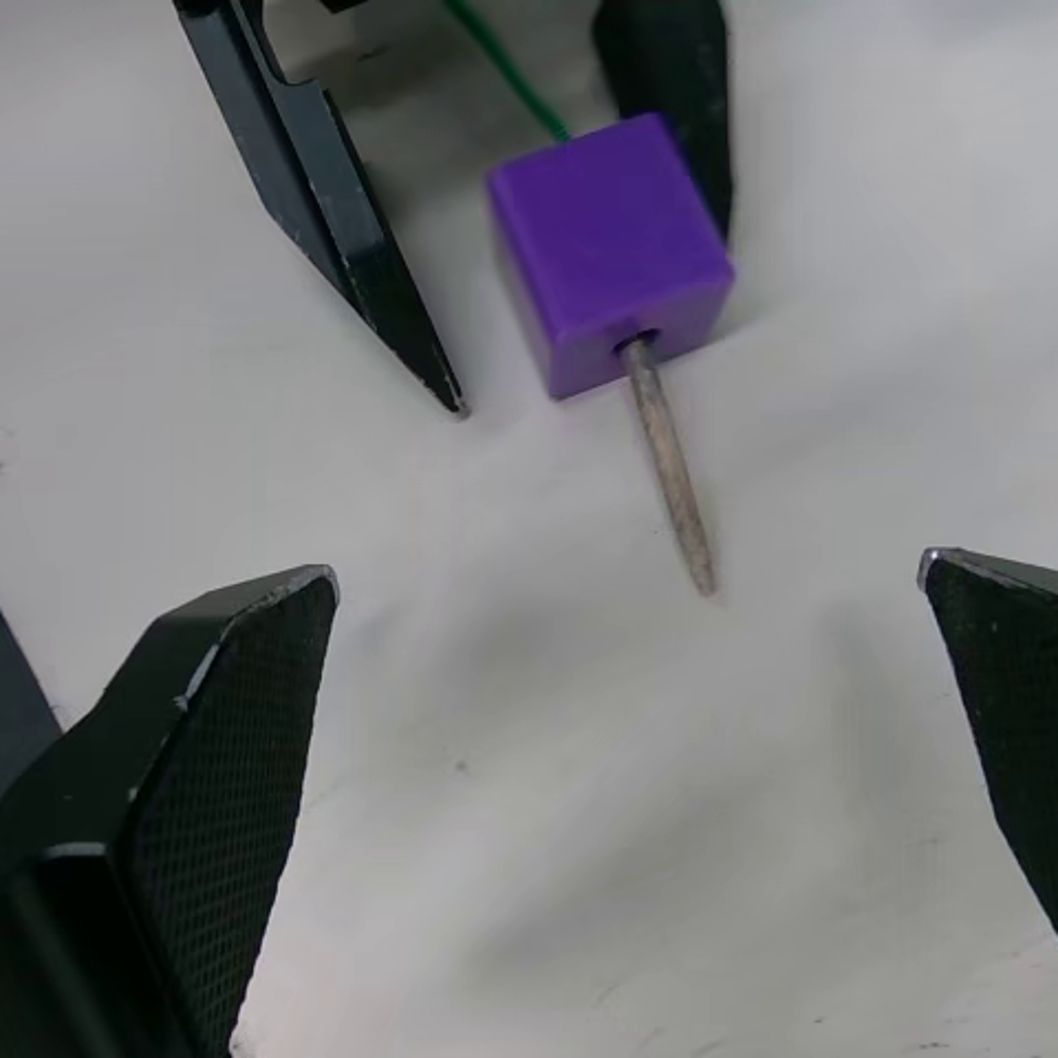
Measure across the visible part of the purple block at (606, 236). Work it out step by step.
Physical span ~ 3.1 cm
Edge pixels: (572, 141), (641, 332)
Apparent span = sqrt((641 - 572)**2 + (332 - 141)**2) = 203 px
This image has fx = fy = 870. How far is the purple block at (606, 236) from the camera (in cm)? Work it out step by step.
Distance = focal length * physical span / apparent span = 870 * 3.1 / 203 = 13.3 cm
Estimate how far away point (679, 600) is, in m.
0.137
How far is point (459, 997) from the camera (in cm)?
12.1
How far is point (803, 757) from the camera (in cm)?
12.8
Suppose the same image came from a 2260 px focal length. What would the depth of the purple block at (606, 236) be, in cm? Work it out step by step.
Distance = focal length * physical span / apparent span = 2260 * 3.1 / 203 = 34.5 cm
